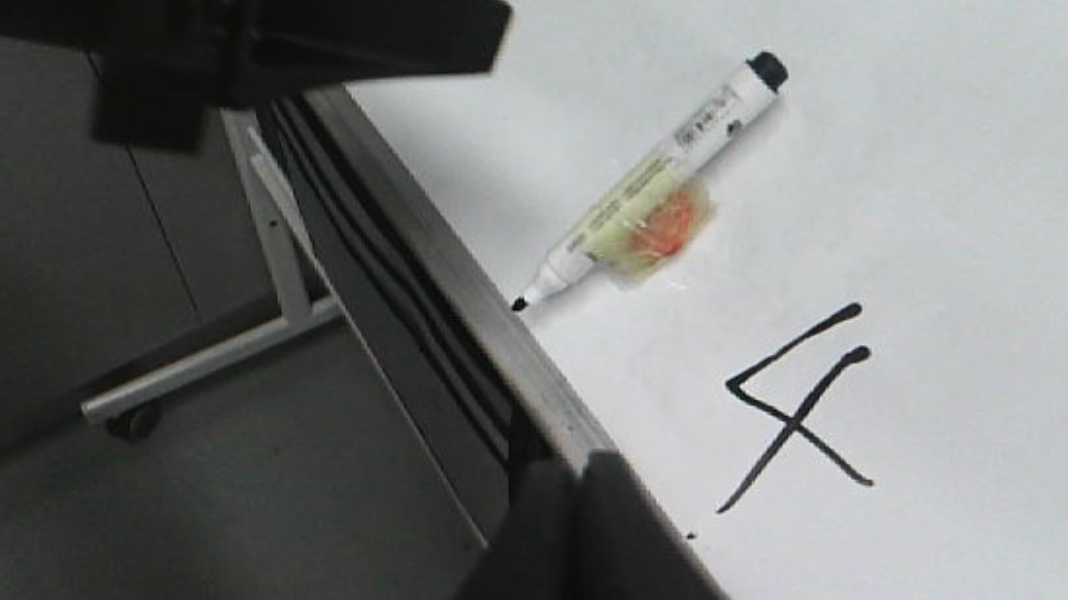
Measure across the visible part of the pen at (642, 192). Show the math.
True size ~ 13.4 cm
Edges: (519, 310), (779, 62)
Size in pixels = sqrt((779 - 519)**2 + (310 - 62)**2) = 359 px
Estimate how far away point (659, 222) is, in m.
0.332
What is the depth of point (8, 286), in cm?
110.3
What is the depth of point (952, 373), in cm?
28.6
